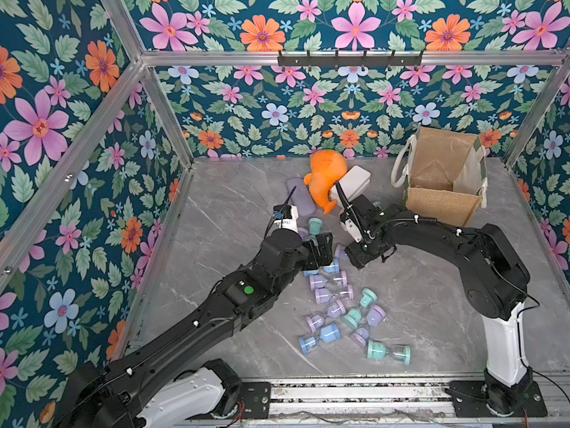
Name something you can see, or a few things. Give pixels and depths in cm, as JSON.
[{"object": "teal hourglass", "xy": [368, 296], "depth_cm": 88.3}, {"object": "blue hourglass", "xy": [305, 343], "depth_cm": 80.0}, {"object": "teal hourglass front pair", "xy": [375, 349], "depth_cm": 78.9}, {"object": "purple hourglass", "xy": [315, 321], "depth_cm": 83.4}]
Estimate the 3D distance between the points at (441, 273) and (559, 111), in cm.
60.3
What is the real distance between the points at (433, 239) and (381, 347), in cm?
35.7
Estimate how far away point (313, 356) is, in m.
0.815
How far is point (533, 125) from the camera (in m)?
1.118
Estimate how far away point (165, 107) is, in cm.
106.2
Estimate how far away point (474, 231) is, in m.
0.570
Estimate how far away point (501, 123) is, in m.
1.150
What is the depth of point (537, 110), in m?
1.075
